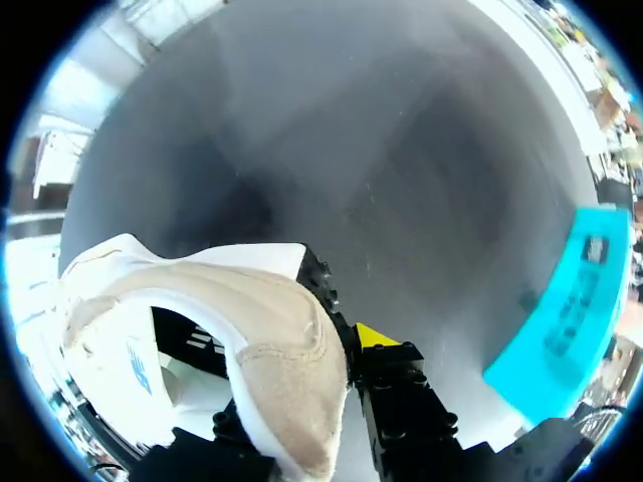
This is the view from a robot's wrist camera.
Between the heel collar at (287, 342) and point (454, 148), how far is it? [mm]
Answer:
201 millimeters.
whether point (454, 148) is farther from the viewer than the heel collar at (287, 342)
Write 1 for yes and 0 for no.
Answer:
1
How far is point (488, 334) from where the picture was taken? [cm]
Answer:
18.7 centimeters.
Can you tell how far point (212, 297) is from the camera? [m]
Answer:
0.069 meters.
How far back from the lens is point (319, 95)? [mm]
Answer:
145 millimeters.
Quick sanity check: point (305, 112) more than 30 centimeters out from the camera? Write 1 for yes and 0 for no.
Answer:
0
